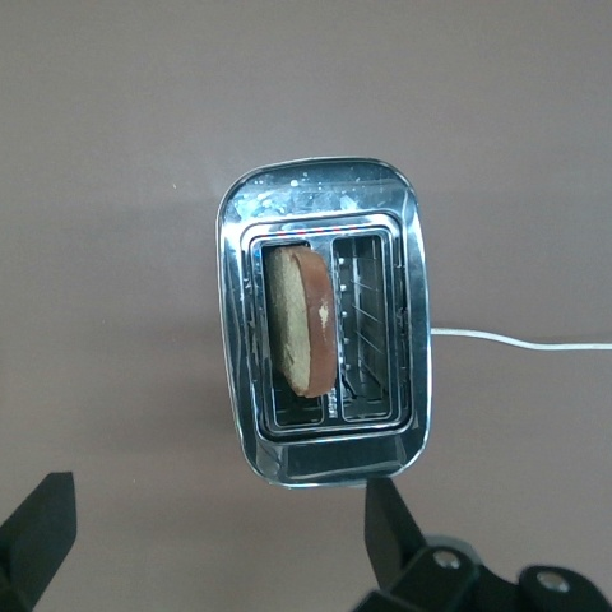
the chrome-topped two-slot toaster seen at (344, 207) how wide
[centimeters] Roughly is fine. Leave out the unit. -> 15
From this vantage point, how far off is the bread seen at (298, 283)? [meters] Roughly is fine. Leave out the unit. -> 0.33
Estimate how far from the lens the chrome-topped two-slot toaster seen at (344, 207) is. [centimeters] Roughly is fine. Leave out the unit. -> 35
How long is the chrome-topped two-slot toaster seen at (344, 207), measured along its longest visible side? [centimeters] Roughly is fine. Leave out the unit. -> 25
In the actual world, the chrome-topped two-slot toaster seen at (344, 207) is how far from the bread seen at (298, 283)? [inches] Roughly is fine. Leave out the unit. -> 3
